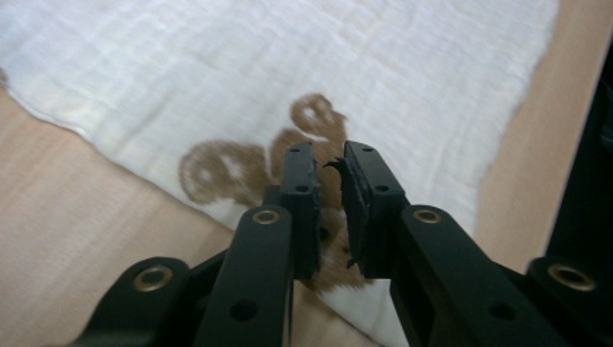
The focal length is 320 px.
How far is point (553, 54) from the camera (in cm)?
16.2
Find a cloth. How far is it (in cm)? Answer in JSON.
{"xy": [197, 83], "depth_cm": 12.6}
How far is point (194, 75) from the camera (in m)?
0.13
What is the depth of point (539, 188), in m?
0.14
